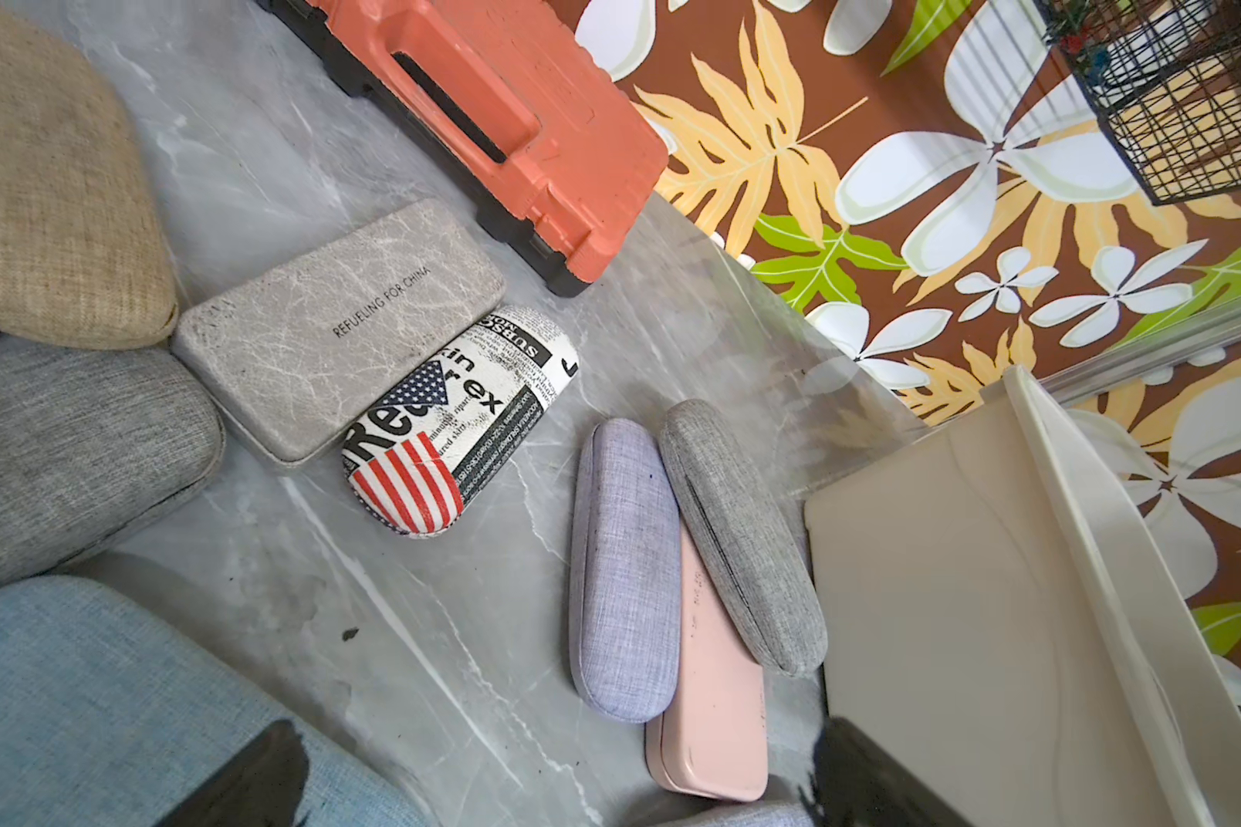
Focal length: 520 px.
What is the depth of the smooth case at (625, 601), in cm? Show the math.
True span ≈ 15.6 cm
Edges: (625, 420), (625, 721)
Span in the image = 721 - 420 = 301 px
Depth = focal length · true span / span in the image = 520 · 15.6 / 301 = 27.0 cm
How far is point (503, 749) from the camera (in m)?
0.235
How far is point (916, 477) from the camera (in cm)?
37.5
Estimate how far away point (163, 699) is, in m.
0.148
